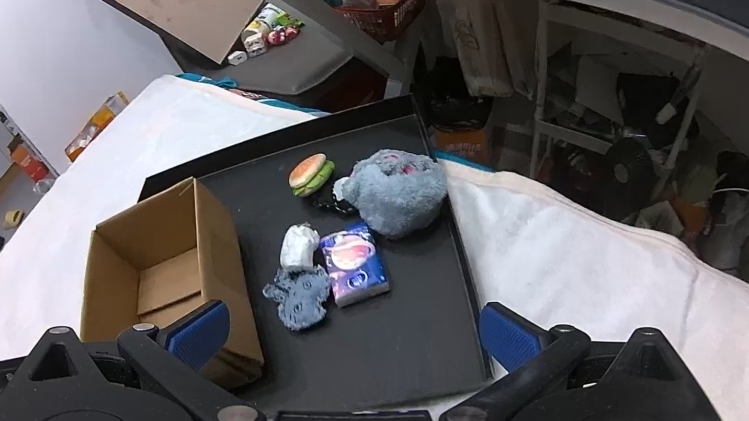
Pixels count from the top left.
object width the fluffy blue plush located at (396, 189) (cm):
9
the fluffy blue plush located at (396, 189) range from camera (cm):
34
measured depth of the cardboard box located at (167, 255) (cm):
44
